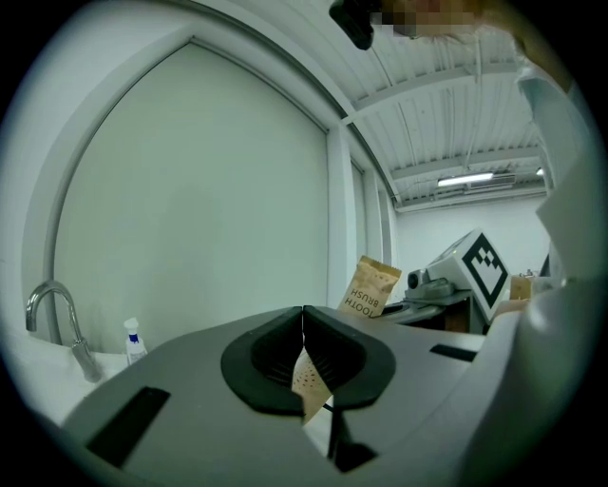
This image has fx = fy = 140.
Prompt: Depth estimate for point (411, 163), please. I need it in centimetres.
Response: ~229.3 cm

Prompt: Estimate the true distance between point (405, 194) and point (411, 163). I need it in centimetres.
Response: ~130.5 cm

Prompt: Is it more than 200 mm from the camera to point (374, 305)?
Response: no

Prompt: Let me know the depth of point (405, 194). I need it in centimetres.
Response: ~340.0 cm

